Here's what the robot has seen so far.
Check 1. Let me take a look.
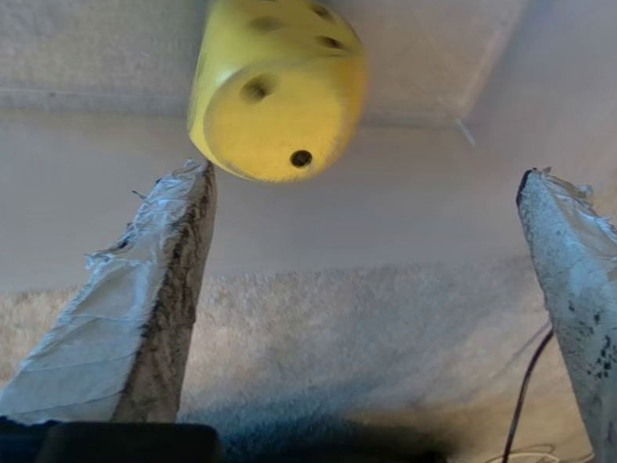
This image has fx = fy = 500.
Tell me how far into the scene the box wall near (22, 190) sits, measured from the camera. 21.2 cm
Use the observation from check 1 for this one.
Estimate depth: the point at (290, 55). 14.0 cm
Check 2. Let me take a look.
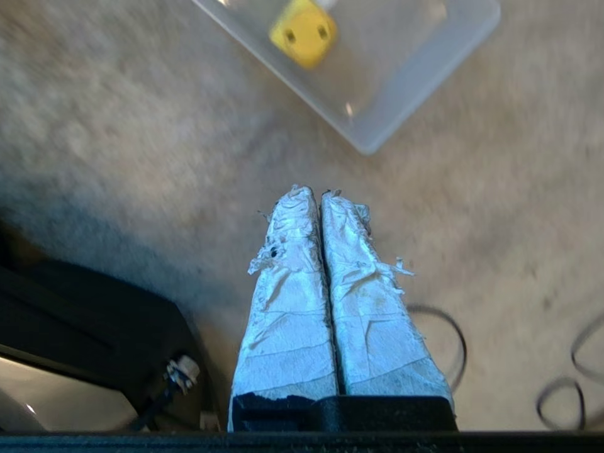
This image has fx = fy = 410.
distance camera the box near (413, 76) 42.8 cm
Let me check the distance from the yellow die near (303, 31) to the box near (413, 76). 12.8 cm
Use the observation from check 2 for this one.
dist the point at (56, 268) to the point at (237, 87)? 29.6 cm
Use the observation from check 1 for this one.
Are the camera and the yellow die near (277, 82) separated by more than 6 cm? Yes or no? Yes
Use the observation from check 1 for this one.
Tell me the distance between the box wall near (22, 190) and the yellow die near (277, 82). 13.3 cm
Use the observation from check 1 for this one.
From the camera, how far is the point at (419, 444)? 63.4 cm
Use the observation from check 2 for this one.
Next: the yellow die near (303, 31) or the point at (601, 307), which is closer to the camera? The yellow die near (303, 31)
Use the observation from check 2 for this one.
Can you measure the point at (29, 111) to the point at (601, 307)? 88.0 cm
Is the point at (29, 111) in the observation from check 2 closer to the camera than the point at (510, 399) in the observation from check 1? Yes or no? Yes
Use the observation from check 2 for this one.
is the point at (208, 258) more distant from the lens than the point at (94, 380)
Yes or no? Yes
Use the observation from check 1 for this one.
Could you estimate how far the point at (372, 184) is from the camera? 26.6 cm
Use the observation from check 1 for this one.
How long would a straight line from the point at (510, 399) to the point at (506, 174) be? 41.9 cm
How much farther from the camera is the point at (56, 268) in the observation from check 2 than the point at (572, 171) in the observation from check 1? 15.1 cm
